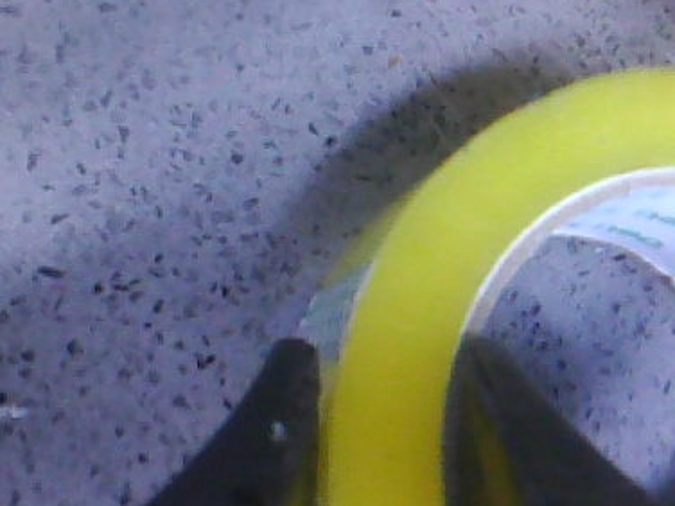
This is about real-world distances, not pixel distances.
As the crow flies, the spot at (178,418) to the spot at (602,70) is 10.7 centimeters.
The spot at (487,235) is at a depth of 11.2 centimeters.
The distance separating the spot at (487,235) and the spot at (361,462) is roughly 3.2 centimeters.
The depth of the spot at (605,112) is 11.8 centimeters.
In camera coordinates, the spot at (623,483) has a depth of 8.0 centimeters.
